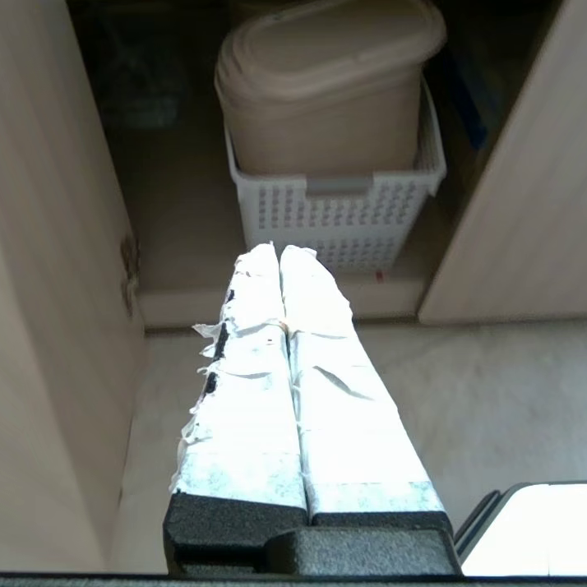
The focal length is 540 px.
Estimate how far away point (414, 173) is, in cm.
62.6
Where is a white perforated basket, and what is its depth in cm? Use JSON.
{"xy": [336, 215], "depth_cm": 68.9}
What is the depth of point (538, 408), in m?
0.75
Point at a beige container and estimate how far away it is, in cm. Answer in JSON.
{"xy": [318, 71], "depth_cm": 54.6}
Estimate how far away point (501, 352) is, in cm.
80.3
